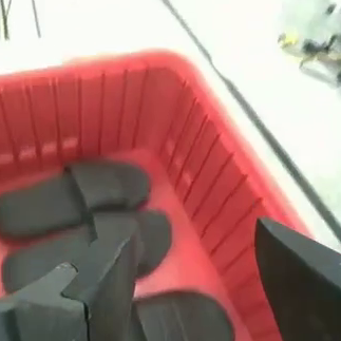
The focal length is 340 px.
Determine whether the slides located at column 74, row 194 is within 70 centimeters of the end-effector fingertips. Yep.
